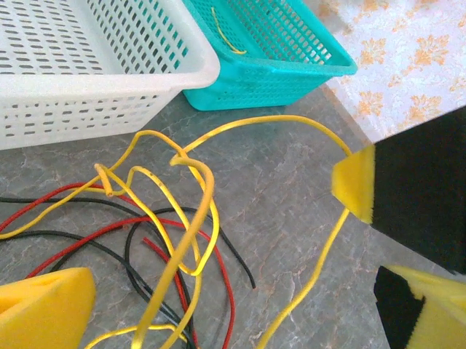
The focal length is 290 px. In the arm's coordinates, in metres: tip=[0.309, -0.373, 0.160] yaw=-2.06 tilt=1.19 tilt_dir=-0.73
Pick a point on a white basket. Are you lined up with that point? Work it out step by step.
White basket: pixel (91, 67)
Going straight down, the gripper lands at: (128, 342)
Offset right in the picture ≈ -0.097 m
Offset up in the picture ≈ 0.245 m
Picture right, in the arm's axes = (cos(yaw), sin(yaw)) = (cos(-2.06), sin(-2.06)) = (-0.470, -0.883)
Picture up, in the arm's axes = (-sin(yaw), cos(yaw)) = (0.883, -0.470)
Move = offset right × picture right + offset up × picture up = -0.097 × (-0.470, -0.883) + 0.245 × (0.883, -0.470) = (0.262, -0.029) m
Target = tip + move = (0.309, -0.373) + (0.262, -0.029) = (0.571, -0.402) m
Distance to move = √(0.262² + (-0.029)²) = 0.264 m
Lined up (within 0.02 m)? 0.264 ≥ 0.02, so no
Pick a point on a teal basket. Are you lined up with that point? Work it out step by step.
Teal basket: pixel (293, 54)
Going straight down, the gripper lands at: (128, 342)
Offset right in the picture ≈ 0.155 m
Offset up in the picture ≈ 0.407 m
Picture right, in the arm's axes = (cos(yaw), sin(yaw)) = (cos(-2.06), sin(-2.06)) = (-0.470, -0.883)
Picture up, in the arm's axes = (-sin(yaw), cos(yaw)) = (0.883, -0.470)
Move = offset right × picture right + offset up × picture up = 0.155 × (-0.470, -0.883) + 0.407 × (0.883, -0.470) = (0.287, -0.328) m
Target = tip + move = (0.309, -0.373) + (0.287, -0.328) = (0.596, -0.701) m
Distance to move = √(0.287² + (-0.328)²) = 0.436 m
Lined up (within 0.02 m)? 0.436 ≥ 0.02, so no
